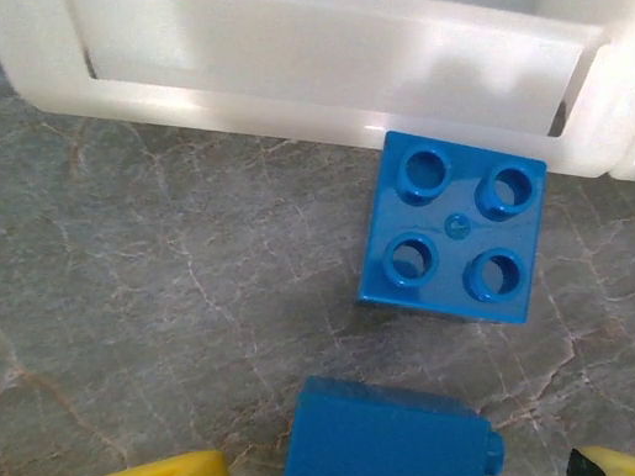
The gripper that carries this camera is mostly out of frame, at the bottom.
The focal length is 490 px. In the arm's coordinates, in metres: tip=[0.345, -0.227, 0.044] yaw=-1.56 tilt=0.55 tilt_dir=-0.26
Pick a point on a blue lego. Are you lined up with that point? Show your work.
Blue lego: at (389, 465)
Spot straight below the gripper: (393, 474)
Gap right in the picture ≈ -0.001 m
Gap up in the picture ≈ 0.002 m
Picture right, in the arm's axes = (cos(yaw), sin(yaw)) = (cos(-1.56), sin(-1.56)) = (0.011, -1.000)
Picture up, in the arm's axes = (-sin(yaw), cos(yaw)) = (1.000, 0.011)
Move = gap right · picture right + gap up · picture up = -0.001 · (0.011, -1.000) + 0.002 · (1.000, 0.011) = (0.002, 0.001) m
New position = tip + move = (0.345, -0.227) + (0.002, 0.001) = (0.347, -0.226) m
Length of the move = √(0.002² + 0.001²) = 0.002 m
Lined up (within 0.02 m)? 0.002 < 0.02, so yes
